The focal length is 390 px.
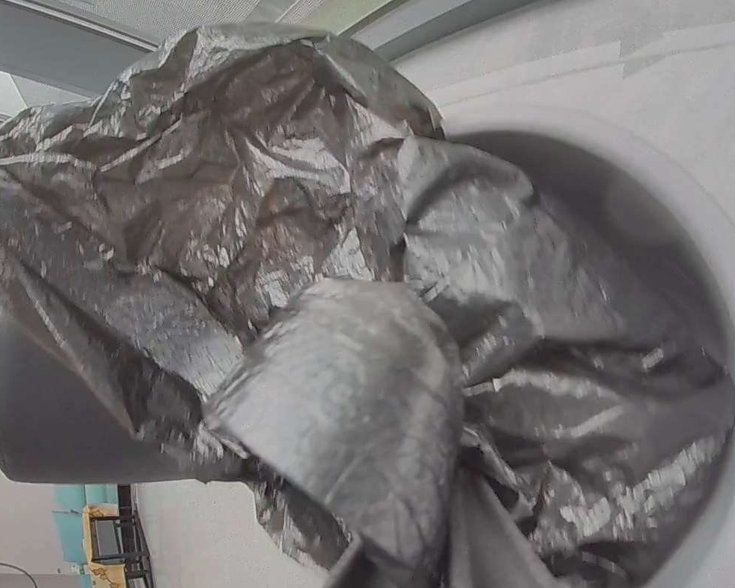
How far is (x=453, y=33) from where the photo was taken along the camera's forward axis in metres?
0.482

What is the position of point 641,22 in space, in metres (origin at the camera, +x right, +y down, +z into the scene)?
(0.268, -0.273, 0.267)

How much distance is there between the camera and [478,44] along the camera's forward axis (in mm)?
444

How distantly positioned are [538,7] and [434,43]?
0.609ft

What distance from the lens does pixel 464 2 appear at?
1.367ft

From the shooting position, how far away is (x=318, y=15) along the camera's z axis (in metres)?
0.618

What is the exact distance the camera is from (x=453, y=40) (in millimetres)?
484

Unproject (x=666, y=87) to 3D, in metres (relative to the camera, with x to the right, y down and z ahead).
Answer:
(0.267, -0.186, 0.252)

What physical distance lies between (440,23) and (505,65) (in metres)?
0.143

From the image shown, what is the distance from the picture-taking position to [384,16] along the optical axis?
561 millimetres

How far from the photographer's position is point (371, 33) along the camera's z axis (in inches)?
23.18

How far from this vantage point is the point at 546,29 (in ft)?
1.183

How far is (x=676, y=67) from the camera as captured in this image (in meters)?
0.243

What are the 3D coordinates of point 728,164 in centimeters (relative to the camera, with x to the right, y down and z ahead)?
(28.6, -10.0, 21.3)
